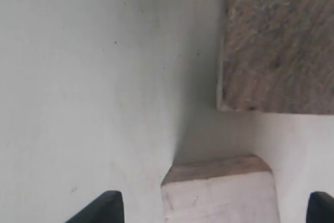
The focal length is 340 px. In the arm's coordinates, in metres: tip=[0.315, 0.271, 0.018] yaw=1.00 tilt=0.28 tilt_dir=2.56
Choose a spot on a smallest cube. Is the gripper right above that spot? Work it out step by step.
Smallest cube: pixel (223, 221)
Spot straight below the gripper: (212, 213)
Gap right in the image ≈ 0.003 m
Gap up in the image ≈ 0.003 m
Image right, in the arm's axes = (cos(yaw), sin(yaw)) = (cos(1.00), sin(1.00)) = (0.540, 0.841)
Image up, in the arm's axes = (-sin(yaw), cos(yaw)) = (-0.841, 0.540)
Move = gap right × image right + gap up × image up = 0.003 × (0.540, 0.841) + 0.003 × (-0.841, 0.540) = (-0.001, 0.004) m
Target = tip + move = (0.315, 0.271) + (-0.001, 0.004) = (0.314, 0.275) m
Distance to move = √((-0.001)² + 0.004²) = 0.004 m
Lined up (within 0.02 m)? 0.004 < 0.02, so yes
